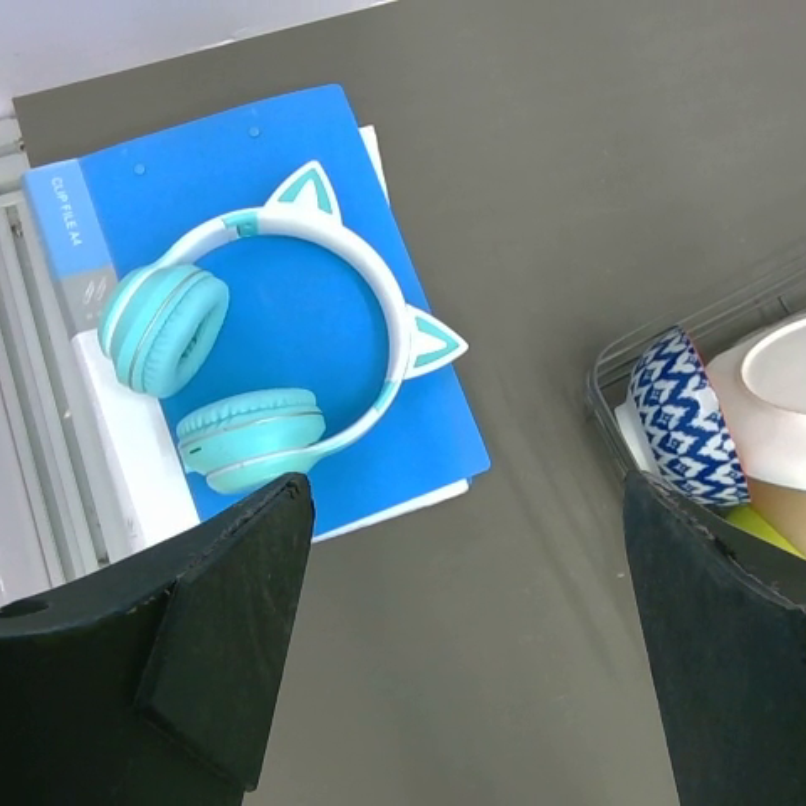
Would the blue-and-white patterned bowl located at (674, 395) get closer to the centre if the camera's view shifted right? yes
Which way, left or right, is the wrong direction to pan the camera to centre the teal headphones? right
